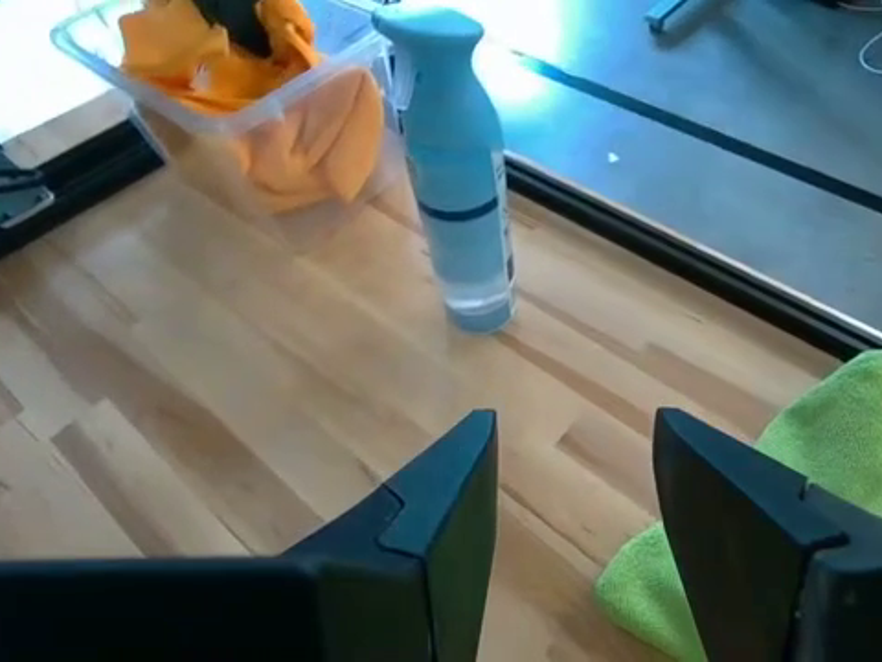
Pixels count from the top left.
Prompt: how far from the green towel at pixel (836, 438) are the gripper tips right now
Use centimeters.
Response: approx 31.9 centimeters

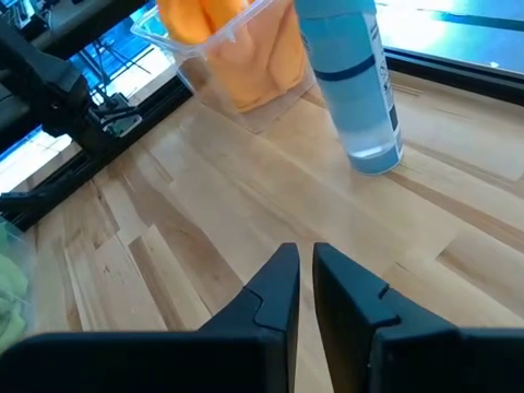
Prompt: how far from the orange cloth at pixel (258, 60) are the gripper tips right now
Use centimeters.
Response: approx 39.7 centimeters

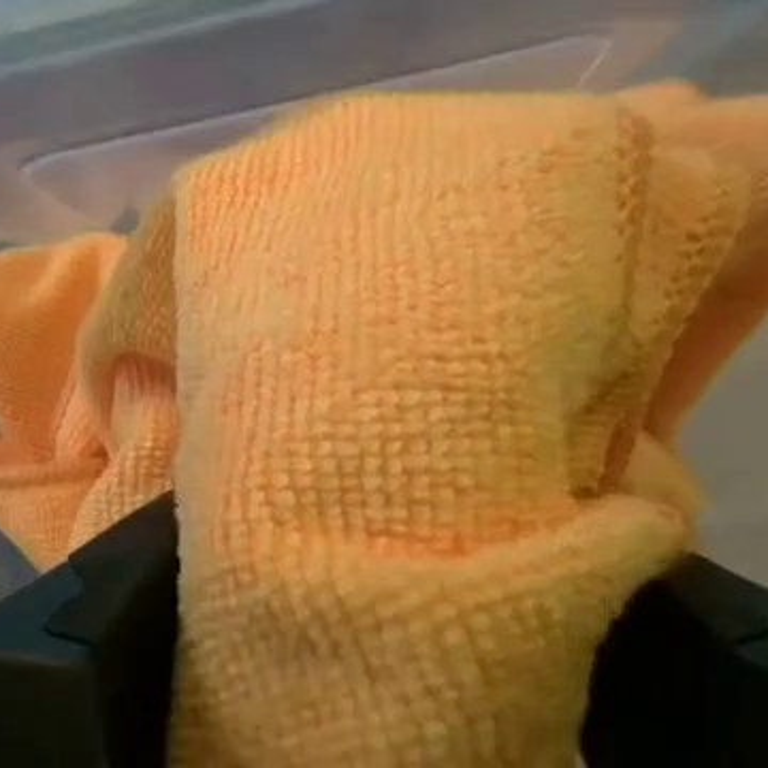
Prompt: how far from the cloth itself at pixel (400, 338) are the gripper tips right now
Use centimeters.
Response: approx 4.5 centimeters

